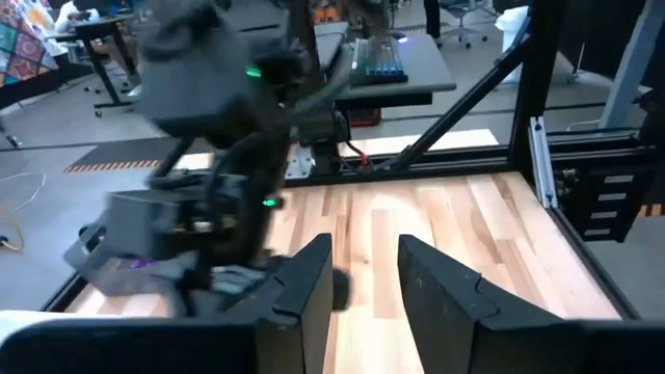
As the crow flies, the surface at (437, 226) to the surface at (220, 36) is 17.1 inches.
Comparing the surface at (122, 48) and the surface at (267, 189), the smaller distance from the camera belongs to the surface at (267, 189).
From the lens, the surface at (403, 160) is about 24.6 inches away.
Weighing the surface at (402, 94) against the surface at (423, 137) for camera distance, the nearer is the surface at (423, 137).
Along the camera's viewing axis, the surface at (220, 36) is 7.1 inches out.
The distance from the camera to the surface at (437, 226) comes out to 20.7 inches.
